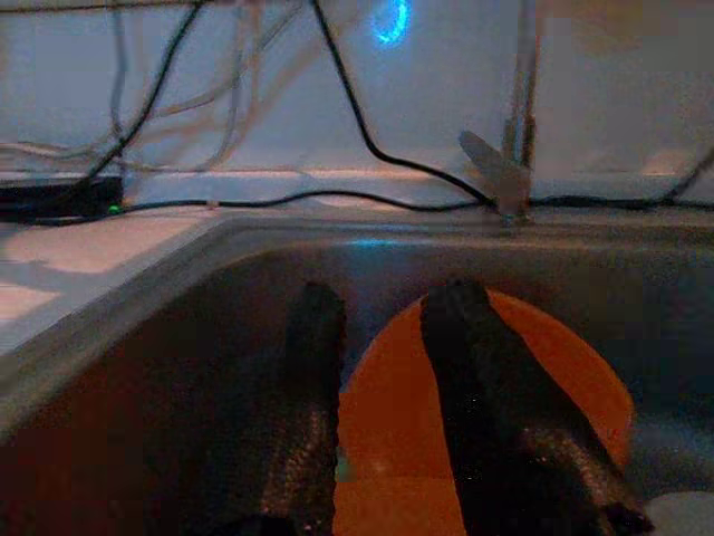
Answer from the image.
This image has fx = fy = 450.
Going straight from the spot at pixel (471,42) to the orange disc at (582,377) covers 30 centimetres.
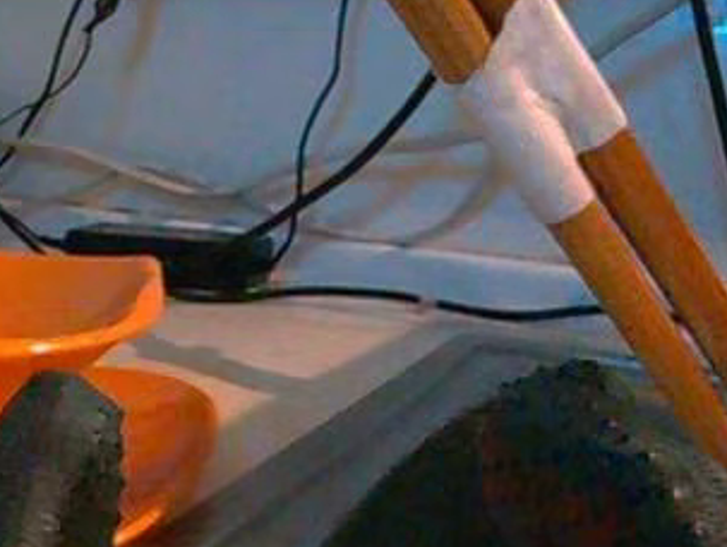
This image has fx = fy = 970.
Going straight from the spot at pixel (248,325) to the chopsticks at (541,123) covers 44 centimetres.
